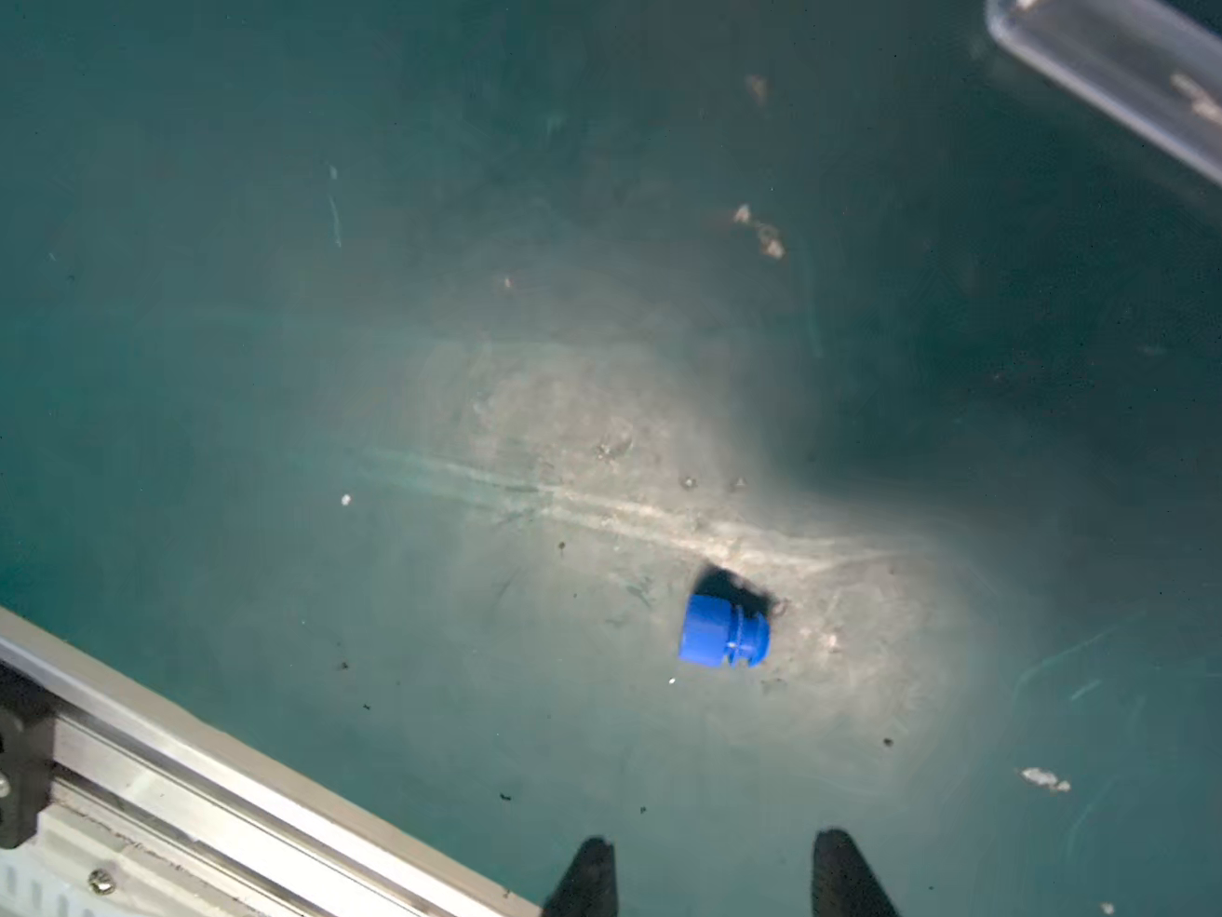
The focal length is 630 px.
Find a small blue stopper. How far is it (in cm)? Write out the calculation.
Pixel: (721, 638)
Opposite edges: (683, 625), (768, 644)
Apparent size = √((768 − 683)² + (644 − 625)²) = 87 px
Actual size ≈ 2.1 cm
Depth = focal length × actual size / apparent size = 630 × 2.1 / 87 = 15.2 cm
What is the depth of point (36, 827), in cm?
22.8
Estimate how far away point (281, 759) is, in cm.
19.9
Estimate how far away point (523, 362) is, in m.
0.144
